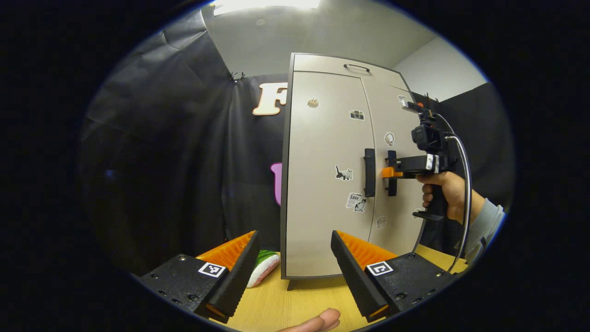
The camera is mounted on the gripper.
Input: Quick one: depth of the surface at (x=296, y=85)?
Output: The surface at (x=296, y=85) appears at a camera distance of 39.0 centimetres.
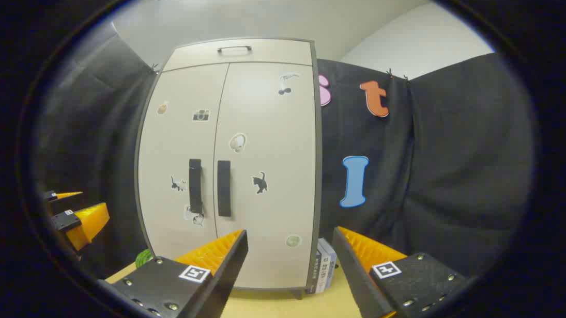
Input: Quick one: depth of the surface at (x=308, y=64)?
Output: The surface at (x=308, y=64) appears at a camera distance of 41.6 centimetres.
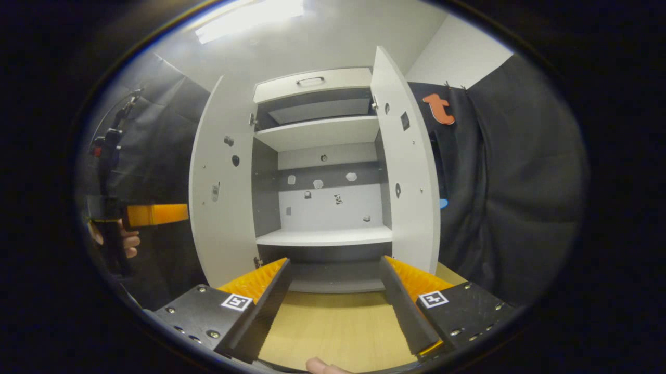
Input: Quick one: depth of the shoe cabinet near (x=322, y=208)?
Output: The shoe cabinet near (x=322, y=208) appears at a camera distance of 74.8 centimetres.
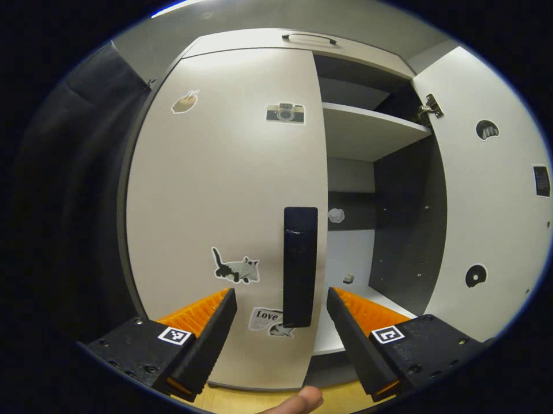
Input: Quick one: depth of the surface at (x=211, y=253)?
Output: The surface at (x=211, y=253) appears at a camera distance of 17.9 centimetres.
